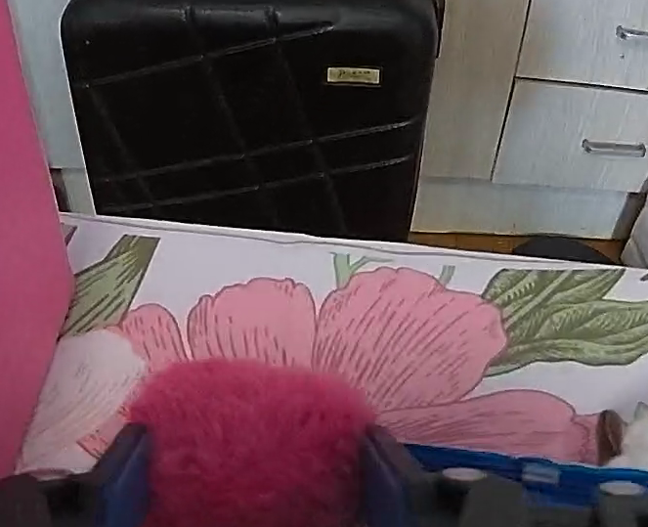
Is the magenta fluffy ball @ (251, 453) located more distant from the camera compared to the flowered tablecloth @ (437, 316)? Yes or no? no
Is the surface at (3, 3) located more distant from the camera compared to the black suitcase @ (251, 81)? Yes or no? no
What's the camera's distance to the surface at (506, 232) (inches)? 43.8 in
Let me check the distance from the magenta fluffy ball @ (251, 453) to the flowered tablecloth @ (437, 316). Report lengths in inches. 3.9 in
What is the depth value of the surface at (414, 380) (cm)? 19.9 cm
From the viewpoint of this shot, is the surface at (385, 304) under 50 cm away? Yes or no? yes
